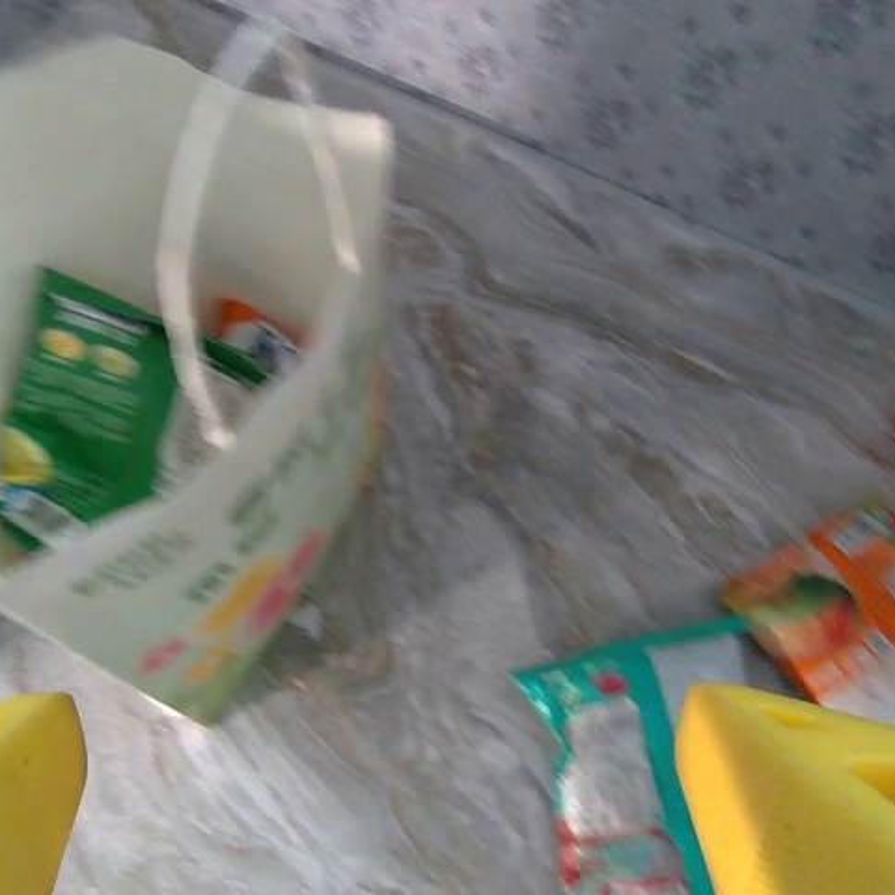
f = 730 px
### To tow the green packet located at (x=96, y=437) over to the teal packet located at (x=608, y=703), which way should the robot drag it, left or right? Answer in JSON.
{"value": "right"}

### After mirroring the image horizontally, which of the two has the smaller x coordinate, the green packet located at (x=96, y=437) or the teal packet located at (x=608, y=703)? Answer in JSON.
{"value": "the teal packet"}

